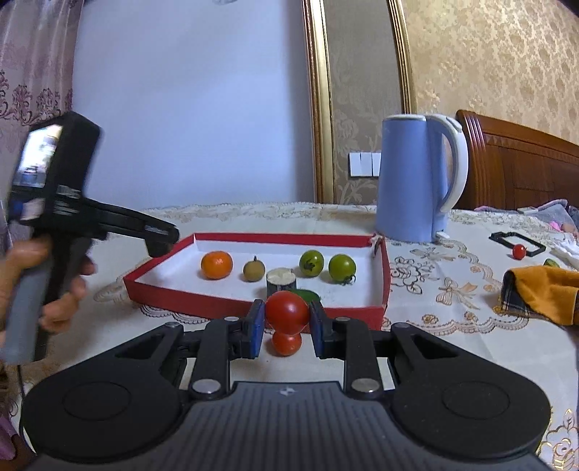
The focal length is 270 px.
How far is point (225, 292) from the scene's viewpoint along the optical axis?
33.1cm

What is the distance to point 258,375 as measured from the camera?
0.659ft

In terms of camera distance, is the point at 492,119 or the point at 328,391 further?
the point at 492,119

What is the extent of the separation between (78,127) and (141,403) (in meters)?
0.169

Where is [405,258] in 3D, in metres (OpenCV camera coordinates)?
(0.185, 0.026, 0.392)

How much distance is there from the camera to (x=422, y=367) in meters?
0.059

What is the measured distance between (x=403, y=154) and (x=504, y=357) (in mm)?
362

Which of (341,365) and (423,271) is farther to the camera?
(423,271)

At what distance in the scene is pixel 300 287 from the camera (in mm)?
336

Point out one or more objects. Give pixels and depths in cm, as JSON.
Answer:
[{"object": "red tomato", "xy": [287, 312], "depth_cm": 13.4}, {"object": "red tray", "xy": [203, 300], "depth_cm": 26.7}, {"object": "orange", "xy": [216, 265], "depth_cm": 35.4}]

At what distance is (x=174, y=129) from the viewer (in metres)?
1.032

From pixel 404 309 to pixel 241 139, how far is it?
0.966m

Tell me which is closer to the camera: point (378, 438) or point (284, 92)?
point (378, 438)

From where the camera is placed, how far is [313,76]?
0.855 metres

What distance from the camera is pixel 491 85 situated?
0.834 m

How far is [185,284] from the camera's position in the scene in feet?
1.165

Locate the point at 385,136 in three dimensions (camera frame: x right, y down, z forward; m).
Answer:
(0.185, -0.197, 0.455)

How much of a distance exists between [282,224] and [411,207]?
0.914ft
